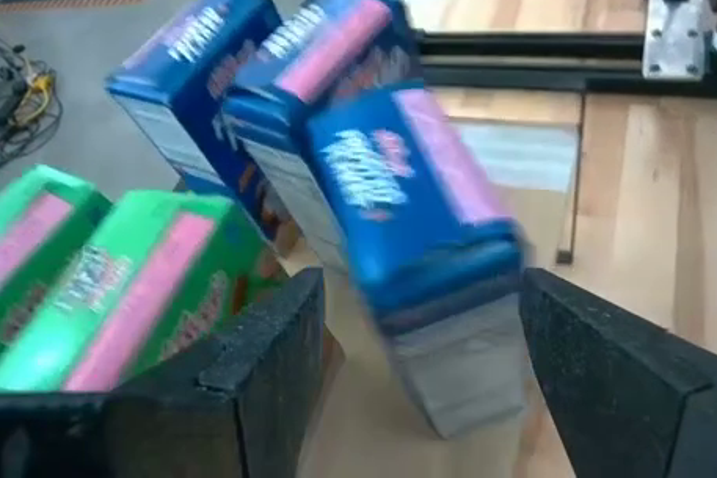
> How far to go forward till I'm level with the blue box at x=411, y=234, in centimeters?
1.5cm
